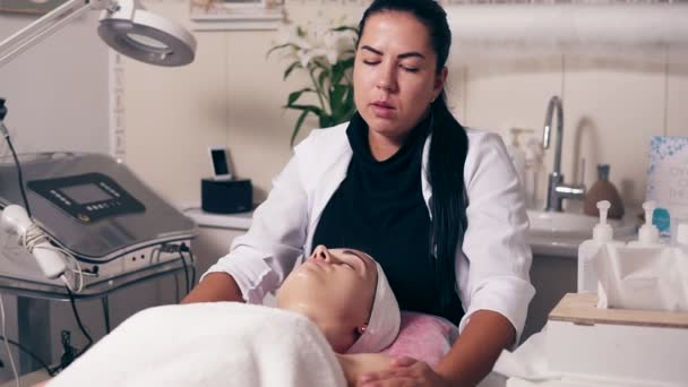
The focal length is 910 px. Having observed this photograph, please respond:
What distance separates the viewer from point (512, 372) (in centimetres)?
112

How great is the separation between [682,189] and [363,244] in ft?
2.64

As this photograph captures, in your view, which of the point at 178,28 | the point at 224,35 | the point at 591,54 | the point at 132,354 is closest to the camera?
the point at 132,354

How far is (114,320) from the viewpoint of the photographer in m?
2.54

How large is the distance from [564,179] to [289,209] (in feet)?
2.95

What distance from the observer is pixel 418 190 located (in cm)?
164

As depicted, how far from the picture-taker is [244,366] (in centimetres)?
106

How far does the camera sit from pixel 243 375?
105cm

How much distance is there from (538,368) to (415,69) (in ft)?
2.07

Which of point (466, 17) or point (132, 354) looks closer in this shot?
point (132, 354)

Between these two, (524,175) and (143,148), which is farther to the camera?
(143,148)

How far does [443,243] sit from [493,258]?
0.11m

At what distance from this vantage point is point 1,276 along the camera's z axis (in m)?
1.84

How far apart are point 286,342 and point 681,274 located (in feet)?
1.63

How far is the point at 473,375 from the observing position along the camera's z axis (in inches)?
53.1

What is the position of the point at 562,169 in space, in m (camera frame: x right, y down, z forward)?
(0.56, -0.06, 2.33)

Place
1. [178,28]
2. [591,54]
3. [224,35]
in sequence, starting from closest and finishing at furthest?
1. [178,28]
2. [591,54]
3. [224,35]

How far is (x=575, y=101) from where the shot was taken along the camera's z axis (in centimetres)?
230

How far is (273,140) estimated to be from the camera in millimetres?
2662

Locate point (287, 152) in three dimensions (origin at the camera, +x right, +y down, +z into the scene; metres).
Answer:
(-0.16, -0.12, 2.66)

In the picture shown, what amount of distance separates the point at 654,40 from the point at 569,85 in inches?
9.6

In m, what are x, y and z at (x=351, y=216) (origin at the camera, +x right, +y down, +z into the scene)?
(0.01, 0.04, 1.67)
